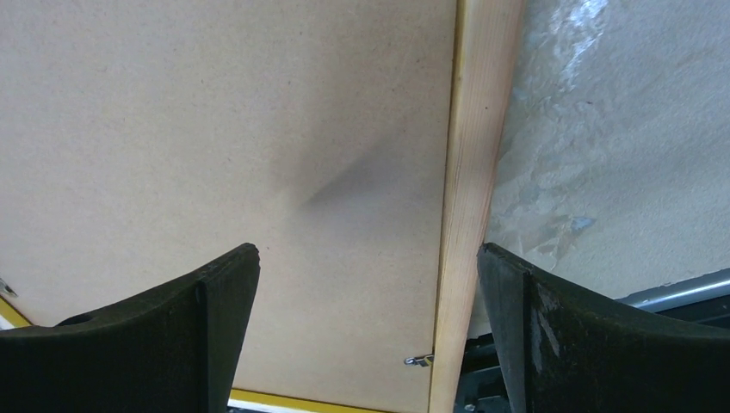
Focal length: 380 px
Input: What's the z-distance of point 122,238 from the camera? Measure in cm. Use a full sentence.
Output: The image puts point 122,238 at a depth of 20.8 centimetres.
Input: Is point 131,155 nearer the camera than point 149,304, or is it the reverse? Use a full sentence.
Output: Of point 131,155 and point 149,304, the one in front from the camera's view is point 149,304.
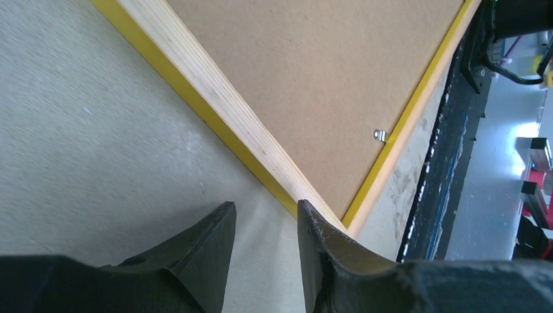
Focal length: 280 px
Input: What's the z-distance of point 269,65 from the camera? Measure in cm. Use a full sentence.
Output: The image puts point 269,65 at a depth of 15.5 centimetres.
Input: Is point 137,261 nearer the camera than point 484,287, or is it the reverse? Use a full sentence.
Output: Of point 137,261 and point 484,287, the one in front from the camera's view is point 484,287.
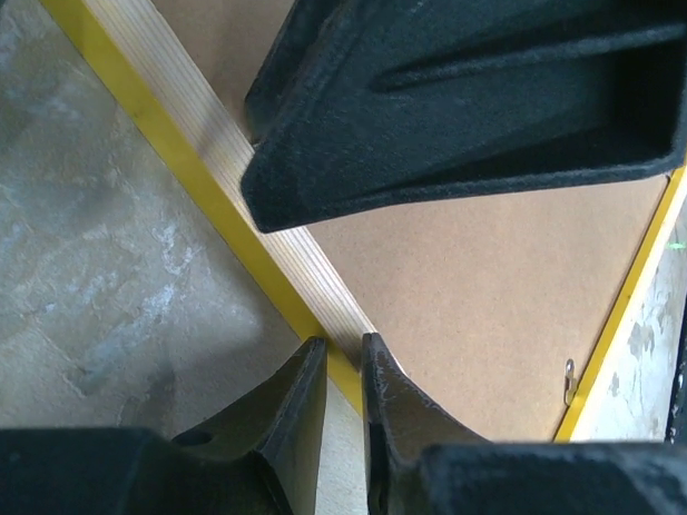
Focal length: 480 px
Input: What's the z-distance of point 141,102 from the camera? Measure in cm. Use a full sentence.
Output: The image puts point 141,102 at a depth of 12.2 centimetres.
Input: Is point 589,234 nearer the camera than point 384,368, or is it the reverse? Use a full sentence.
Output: Of point 589,234 and point 384,368, the one in front from the camera's view is point 384,368.
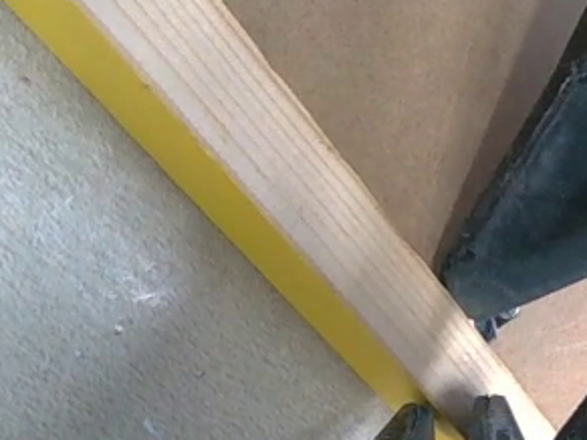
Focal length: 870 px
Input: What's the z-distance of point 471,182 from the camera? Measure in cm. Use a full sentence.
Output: The image puts point 471,182 at a depth of 16.0 centimetres.
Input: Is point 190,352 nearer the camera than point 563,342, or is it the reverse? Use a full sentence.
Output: Of point 190,352 and point 563,342, the one in front from the camera's view is point 190,352.
